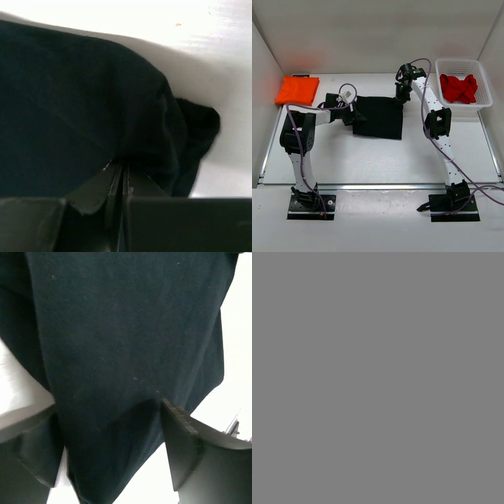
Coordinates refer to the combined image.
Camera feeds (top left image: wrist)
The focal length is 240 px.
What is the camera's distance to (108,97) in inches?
5.81

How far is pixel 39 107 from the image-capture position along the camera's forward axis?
0.166 meters

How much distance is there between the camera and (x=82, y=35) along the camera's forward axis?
14.4 centimetres

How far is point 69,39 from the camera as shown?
0.145m

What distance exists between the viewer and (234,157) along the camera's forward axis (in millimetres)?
157

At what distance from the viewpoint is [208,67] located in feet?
0.427

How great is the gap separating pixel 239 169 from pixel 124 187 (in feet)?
0.341

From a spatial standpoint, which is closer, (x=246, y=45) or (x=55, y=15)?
(x=246, y=45)

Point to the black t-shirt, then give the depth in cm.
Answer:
(48, 114), 16.6 cm

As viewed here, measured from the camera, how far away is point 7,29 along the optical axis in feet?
0.505

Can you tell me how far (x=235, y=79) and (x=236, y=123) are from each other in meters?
0.029

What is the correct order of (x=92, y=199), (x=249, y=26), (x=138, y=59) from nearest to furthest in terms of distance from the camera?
1. (x=92, y=199)
2. (x=249, y=26)
3. (x=138, y=59)

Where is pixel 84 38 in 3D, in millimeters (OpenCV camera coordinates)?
(-24, -50, 142)

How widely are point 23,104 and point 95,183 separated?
0.103 meters

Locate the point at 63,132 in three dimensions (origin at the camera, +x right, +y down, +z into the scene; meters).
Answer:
(-0.043, 0.005, 0.169)

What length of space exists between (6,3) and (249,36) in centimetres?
14.7

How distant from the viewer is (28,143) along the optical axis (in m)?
0.180

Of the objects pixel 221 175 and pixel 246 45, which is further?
pixel 221 175
